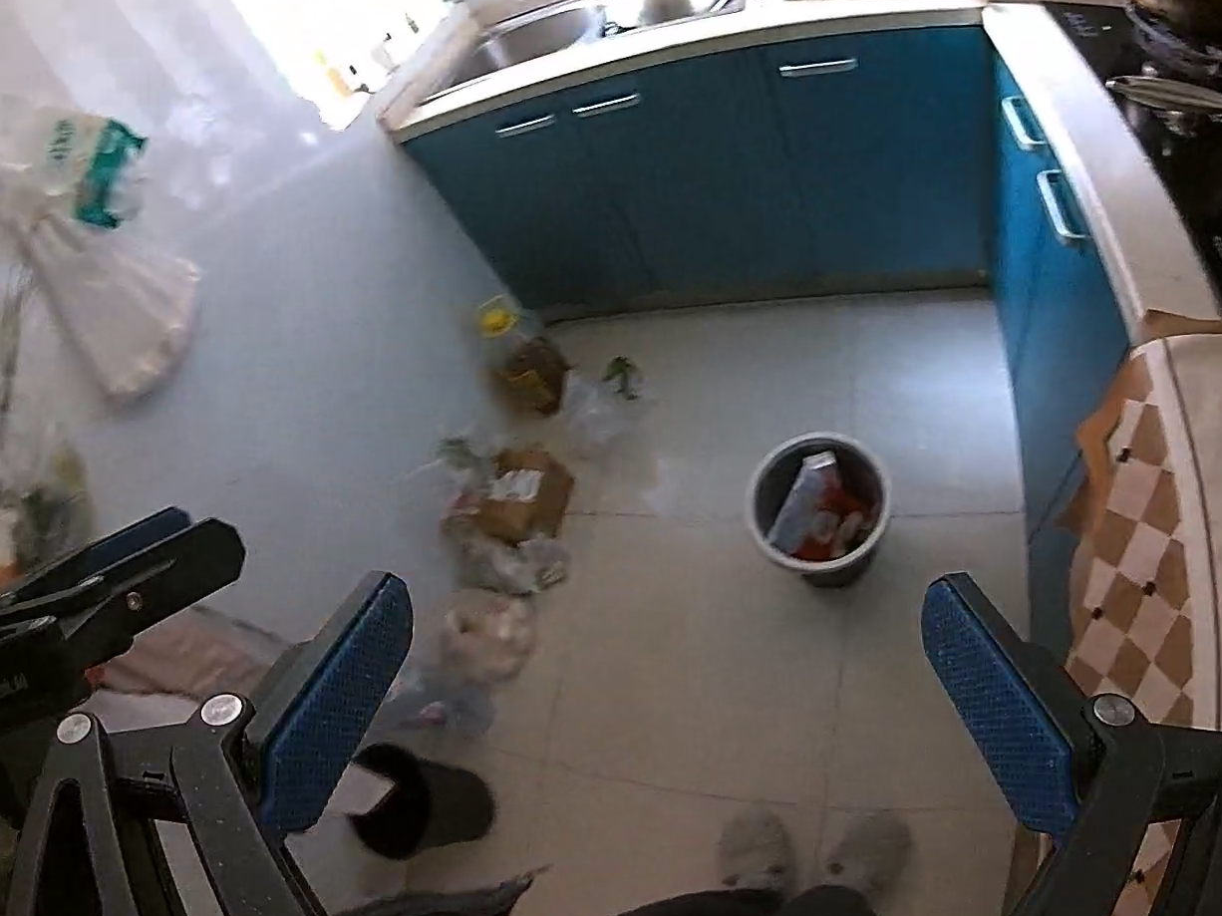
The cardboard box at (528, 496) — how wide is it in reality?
Best guess: 17.6 cm.

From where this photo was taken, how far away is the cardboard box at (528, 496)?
Estimated at 128.6 cm.

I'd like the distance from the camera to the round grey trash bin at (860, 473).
Estimated at 102.5 cm.

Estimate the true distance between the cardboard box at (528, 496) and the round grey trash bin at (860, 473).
My estimate is 68.9 cm.

